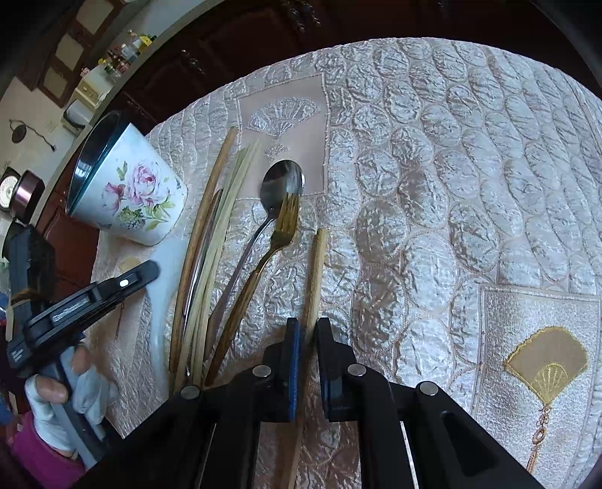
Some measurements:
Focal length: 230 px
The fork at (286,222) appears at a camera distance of 5.9 in.
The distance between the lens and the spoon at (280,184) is 6.1 in.
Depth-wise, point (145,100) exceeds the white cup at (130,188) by 19.0 in.
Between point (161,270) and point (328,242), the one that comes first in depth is point (328,242).
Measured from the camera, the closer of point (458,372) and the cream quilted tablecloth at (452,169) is point (458,372).
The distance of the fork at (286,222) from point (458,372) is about 5.3 in.
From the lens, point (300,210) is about 6.3 in away.
